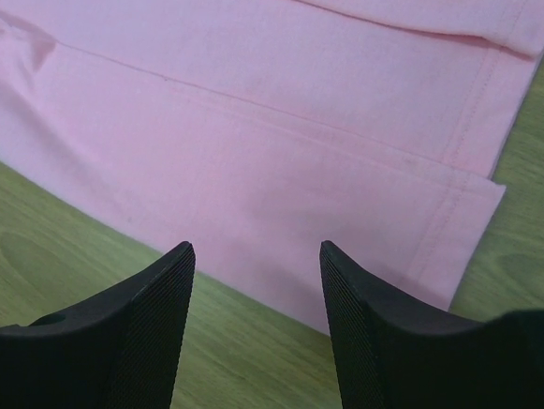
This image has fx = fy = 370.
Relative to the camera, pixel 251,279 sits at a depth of 8.4 inches.
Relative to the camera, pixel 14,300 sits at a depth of 10.3 inches.
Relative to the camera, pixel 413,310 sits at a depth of 3.1 inches.
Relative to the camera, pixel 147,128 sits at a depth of 9.3 inches.
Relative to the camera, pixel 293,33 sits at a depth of 8.4 inches.
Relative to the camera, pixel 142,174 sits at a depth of 9.3 inches.
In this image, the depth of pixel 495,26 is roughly 7.3 inches.
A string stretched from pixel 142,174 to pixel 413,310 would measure 7.8 inches.
